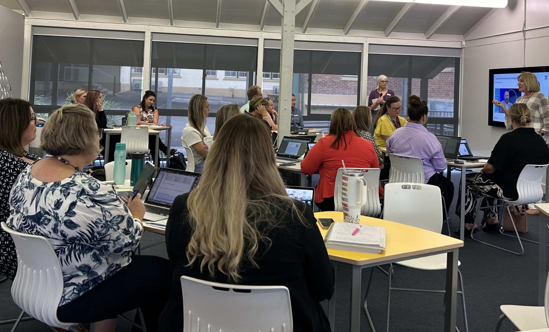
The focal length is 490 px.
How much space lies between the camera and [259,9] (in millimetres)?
9141

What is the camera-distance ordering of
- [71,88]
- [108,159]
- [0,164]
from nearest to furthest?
[0,164], [108,159], [71,88]

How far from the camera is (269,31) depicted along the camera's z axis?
975 centimetres

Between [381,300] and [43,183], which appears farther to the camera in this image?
[381,300]

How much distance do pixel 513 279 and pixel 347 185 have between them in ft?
7.47

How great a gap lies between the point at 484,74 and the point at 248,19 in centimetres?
476

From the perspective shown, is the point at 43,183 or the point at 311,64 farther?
the point at 311,64

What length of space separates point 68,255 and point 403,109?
372 inches

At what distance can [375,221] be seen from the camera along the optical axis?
2471 mm

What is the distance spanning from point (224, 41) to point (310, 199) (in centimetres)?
773

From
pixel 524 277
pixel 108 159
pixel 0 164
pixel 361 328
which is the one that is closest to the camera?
pixel 0 164

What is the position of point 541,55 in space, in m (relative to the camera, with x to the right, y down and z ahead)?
(4.33, -1.79, 7.88)

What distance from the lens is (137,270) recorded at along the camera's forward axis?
2105 mm

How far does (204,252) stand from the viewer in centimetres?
145

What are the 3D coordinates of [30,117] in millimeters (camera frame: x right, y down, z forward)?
(-1307, -259, 2611)

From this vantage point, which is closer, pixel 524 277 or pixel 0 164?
pixel 0 164

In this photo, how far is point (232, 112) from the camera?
3.99 m

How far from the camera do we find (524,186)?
4.34 m

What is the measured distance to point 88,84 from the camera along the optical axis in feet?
31.1

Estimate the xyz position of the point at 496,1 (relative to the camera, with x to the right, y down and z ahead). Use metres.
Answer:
(3.86, -2.87, 8.49)

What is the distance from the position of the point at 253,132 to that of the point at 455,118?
9854 mm

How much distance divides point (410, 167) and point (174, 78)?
21.2 feet

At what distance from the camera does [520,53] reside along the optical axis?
330 inches
